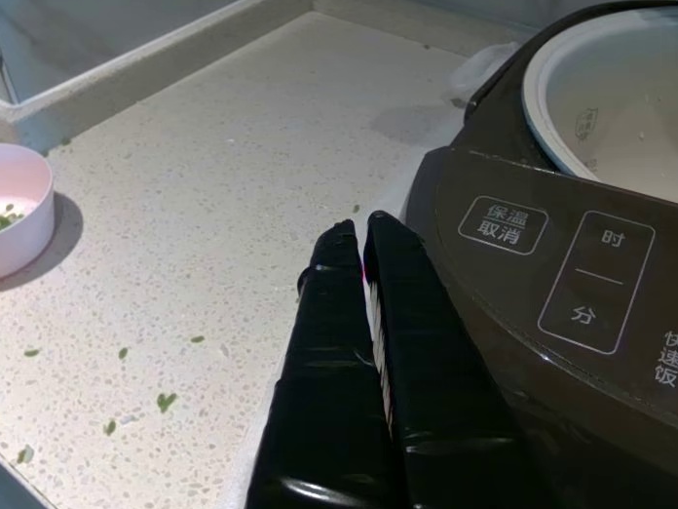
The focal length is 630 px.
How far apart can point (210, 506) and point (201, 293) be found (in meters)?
0.15

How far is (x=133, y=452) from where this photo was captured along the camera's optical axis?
1.097ft

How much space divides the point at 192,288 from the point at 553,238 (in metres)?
0.29

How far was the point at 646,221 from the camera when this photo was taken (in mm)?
182

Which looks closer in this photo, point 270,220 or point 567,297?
point 567,297

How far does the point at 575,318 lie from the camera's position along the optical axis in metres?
0.16

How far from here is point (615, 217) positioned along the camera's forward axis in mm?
184

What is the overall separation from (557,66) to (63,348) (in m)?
0.33

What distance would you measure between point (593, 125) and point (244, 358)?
0.25 metres

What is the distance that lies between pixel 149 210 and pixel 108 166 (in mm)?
74

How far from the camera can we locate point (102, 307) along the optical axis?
0.41m

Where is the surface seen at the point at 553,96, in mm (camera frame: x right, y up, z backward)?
(106, 78, -313)

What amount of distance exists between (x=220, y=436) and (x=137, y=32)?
1.346 ft

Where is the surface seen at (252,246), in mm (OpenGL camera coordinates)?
(-63, 6, -458)

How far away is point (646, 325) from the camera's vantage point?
157 millimetres

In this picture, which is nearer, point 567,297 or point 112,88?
point 567,297

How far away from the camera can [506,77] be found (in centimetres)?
31.9

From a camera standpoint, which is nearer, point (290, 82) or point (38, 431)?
point (38, 431)

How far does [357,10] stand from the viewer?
733mm

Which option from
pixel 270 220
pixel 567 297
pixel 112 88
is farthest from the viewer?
pixel 112 88

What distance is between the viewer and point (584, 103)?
1.157 ft

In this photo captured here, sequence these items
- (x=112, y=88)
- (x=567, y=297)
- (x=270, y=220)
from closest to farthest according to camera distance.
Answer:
(x=567, y=297) → (x=270, y=220) → (x=112, y=88)

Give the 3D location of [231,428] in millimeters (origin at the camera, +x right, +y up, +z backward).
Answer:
(-60, -97, -346)
